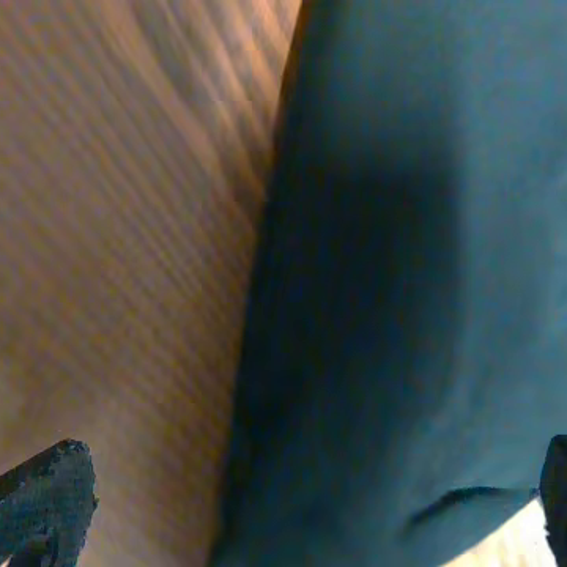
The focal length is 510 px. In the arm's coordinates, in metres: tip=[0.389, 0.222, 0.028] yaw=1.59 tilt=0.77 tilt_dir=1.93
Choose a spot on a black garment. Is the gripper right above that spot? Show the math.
Black garment: pixel (520, 133)
Going straight down, the gripper lands at: (189, 394)
Gap right in the picture ~ 0.145 m
Gap up in the picture ~ 0.069 m
Picture right, in the arm's axes = (cos(yaw), sin(yaw)) = (cos(1.59), sin(1.59)) = (-0.019, 1.000)
Picture up, in the arm's axes = (-sin(yaw), cos(yaw)) = (-1.000, -0.019)
Move = gap right * picture right + gap up * picture up = 0.145 * (-0.019, 1.000) + 0.069 * (-1.000, -0.019) = (-0.072, 0.144) m
Target = tip + move = (0.389, 0.222) + (-0.072, 0.144) = (0.317, 0.366) m
Distance to move = sqrt((-0.072)**2 + 0.144**2) = 0.161 m
Lined up (within 0.02 m)? 0.161 >= 0.02, so no
